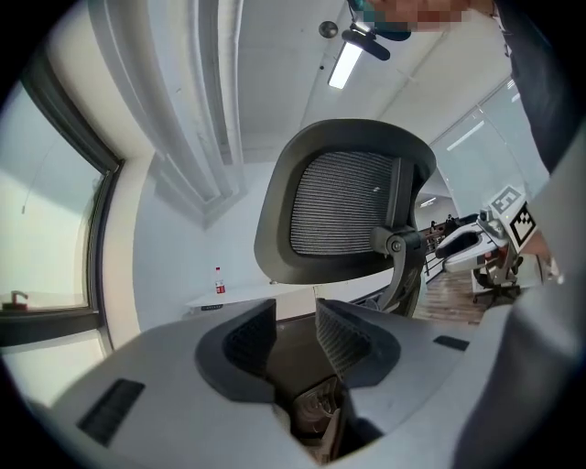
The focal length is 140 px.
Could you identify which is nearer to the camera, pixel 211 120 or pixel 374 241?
pixel 374 241

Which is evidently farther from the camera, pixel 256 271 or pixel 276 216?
pixel 256 271

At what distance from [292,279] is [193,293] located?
1.272 m

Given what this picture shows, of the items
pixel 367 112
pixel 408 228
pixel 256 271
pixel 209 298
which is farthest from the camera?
pixel 367 112

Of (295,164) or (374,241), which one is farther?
(374,241)

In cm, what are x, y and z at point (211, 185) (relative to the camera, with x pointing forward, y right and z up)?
(135.7, -91.3, 52.8)

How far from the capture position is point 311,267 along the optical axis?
0.157 m

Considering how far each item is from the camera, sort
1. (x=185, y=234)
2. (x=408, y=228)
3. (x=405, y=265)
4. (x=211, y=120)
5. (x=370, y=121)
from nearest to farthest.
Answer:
(x=370, y=121), (x=405, y=265), (x=408, y=228), (x=211, y=120), (x=185, y=234)

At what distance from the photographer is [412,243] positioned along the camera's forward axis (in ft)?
0.430

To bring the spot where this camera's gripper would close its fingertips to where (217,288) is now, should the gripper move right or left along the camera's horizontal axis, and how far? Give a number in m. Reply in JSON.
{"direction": "left", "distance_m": 0.586}

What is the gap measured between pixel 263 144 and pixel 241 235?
165.8 centimetres

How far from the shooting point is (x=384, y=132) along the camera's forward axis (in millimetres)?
108

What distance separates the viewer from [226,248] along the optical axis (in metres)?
1.430

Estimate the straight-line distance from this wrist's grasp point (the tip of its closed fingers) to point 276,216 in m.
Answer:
0.092

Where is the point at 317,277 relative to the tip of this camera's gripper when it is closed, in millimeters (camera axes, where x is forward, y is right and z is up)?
(49, 19, 1)

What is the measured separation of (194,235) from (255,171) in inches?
46.46

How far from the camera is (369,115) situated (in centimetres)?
199.7

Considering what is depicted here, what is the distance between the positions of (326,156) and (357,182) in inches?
1.92

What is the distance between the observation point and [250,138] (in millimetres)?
2067

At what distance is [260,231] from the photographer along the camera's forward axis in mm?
170

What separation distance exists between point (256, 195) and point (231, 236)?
2.016 ft

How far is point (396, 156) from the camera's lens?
12.6 cm

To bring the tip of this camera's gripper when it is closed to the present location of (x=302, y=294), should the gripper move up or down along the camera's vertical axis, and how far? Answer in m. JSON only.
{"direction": "down", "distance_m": 0.506}

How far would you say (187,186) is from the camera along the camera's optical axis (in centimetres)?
110.2

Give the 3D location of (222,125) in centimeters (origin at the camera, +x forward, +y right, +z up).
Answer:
(166.1, -110.7, 164.2)

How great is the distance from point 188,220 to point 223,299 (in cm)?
80.7

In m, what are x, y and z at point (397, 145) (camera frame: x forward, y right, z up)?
(0.116, 0.114, 0.097)
